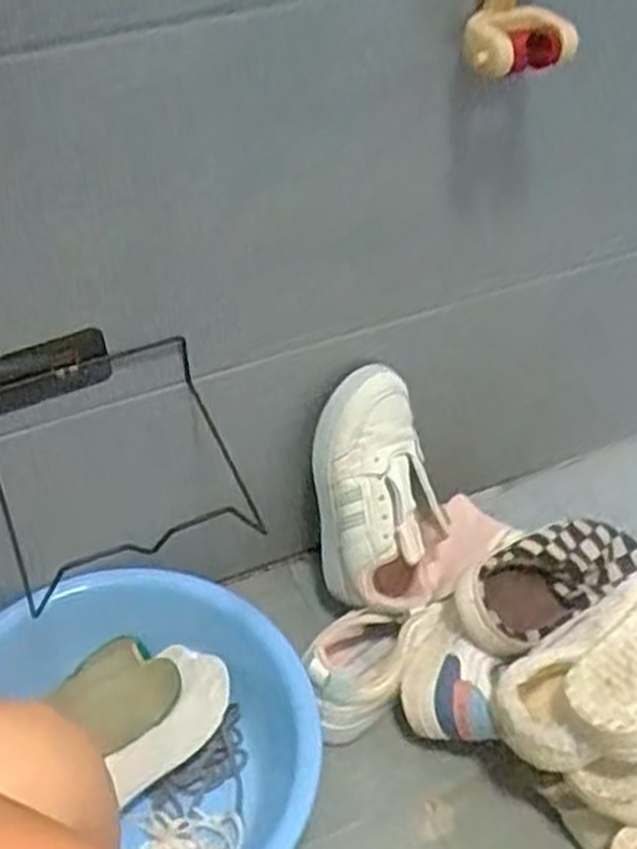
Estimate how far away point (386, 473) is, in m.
0.78
